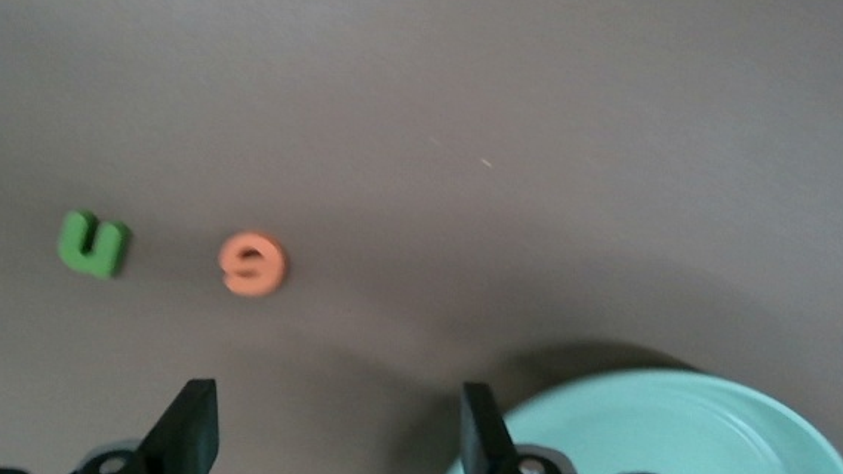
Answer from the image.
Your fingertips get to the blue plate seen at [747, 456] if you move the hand 17.4 cm right, 6.4 cm down and 7.9 cm forward.
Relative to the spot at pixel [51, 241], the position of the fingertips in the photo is lower.
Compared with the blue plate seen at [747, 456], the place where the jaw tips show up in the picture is higher.
